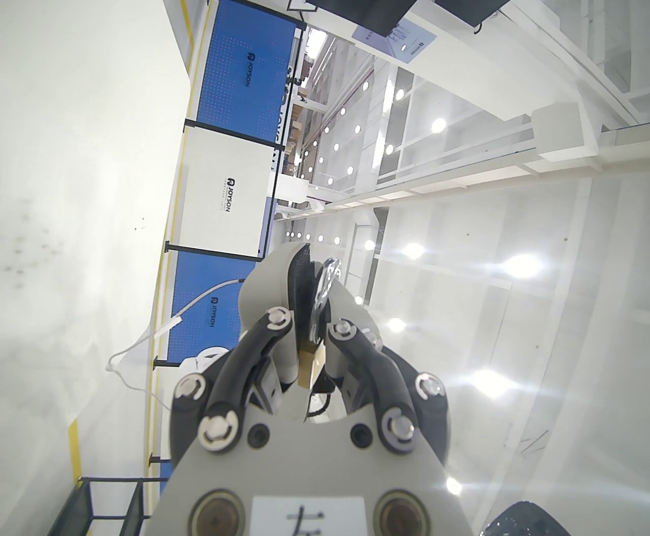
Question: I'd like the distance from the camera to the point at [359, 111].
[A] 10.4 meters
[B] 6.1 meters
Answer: B

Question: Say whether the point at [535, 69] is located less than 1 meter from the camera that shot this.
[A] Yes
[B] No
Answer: B

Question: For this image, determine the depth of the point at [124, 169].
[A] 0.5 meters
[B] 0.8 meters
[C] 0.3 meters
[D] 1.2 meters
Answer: C

